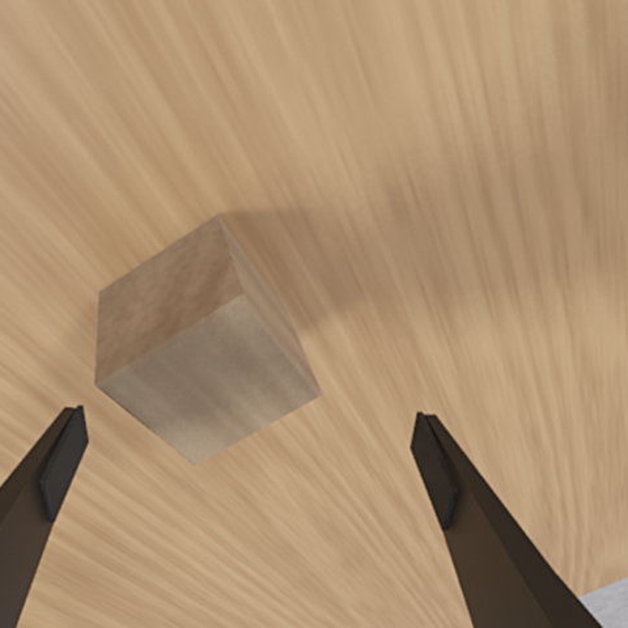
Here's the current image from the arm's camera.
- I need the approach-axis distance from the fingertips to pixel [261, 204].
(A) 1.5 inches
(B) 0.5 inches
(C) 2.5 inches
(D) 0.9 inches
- (A) 1.5 inches
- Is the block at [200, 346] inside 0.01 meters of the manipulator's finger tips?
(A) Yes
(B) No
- (B) No
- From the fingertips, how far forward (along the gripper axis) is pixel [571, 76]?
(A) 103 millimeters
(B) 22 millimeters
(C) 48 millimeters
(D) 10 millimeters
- (C) 48 millimeters
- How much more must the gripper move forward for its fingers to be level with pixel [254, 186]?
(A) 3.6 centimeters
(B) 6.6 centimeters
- (A) 3.6 centimeters
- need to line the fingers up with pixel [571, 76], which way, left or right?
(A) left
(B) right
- (B) right
